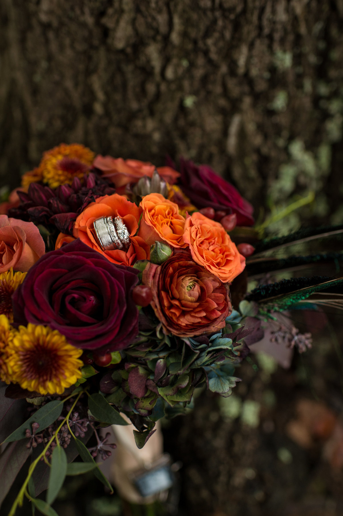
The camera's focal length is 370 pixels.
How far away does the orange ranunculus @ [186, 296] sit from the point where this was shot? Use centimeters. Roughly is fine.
Approximately 22 centimeters
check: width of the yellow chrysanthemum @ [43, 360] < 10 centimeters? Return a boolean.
True
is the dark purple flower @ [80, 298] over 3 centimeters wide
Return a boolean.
True
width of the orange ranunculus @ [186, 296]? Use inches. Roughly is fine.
Approximately 2 inches
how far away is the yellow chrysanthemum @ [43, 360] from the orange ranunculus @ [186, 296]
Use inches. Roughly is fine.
Approximately 3 inches
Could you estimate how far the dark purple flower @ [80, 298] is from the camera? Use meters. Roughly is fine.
Approximately 0.21 meters
